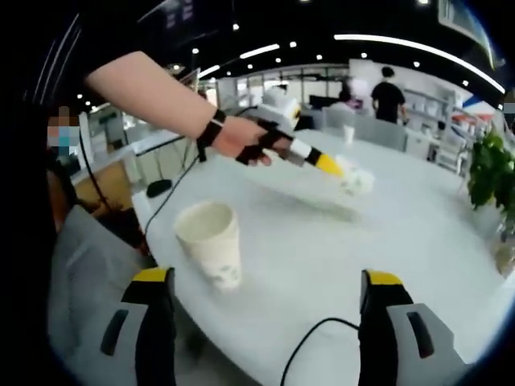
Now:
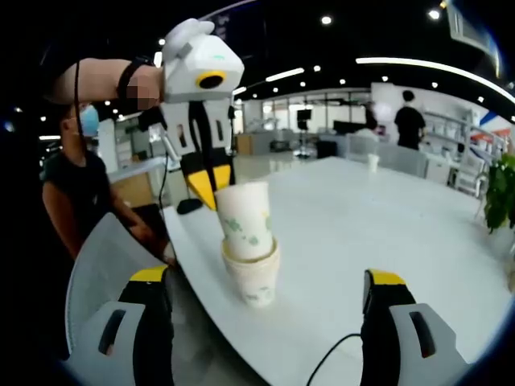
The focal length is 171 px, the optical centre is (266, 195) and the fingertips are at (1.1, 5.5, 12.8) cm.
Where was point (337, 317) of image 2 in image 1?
[317, 295]
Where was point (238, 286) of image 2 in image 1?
[202, 267]
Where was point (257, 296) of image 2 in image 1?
[222, 277]
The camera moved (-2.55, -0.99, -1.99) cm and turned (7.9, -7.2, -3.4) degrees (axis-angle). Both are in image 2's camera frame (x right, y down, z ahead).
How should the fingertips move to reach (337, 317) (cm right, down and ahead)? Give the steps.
Same point in image 1: (317, 295)
Lens distortion: too large to triangulate
Depth by eye ≈ 18.6 cm
Right of the camera ≈ 10.3 cm
Down from the camera ≈ 17.7 cm
From the fingertips = (right, down, depth) - fingertips = (10.3, 17.7, 18.6) - (1.1, 5.5, 12.8) = (9.2, 12.2, 5.8) cm
Between the fingers? no
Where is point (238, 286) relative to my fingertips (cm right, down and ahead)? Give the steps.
Same point in image 1: (202, 267)
Lens distortion: too large to triangulate
Depth by eye ≈ 20.4 cm
Right of the camera ≈ -3.7 cm
Down from the camera ≈ 12.2 cm
From the fingertips = (right, down, depth) - fingertips = (-3.7, 12.2, 20.4) - (1.1, 5.5, 12.8) = (-4.8, 6.7, 7.6) cm
Between the fingers? no
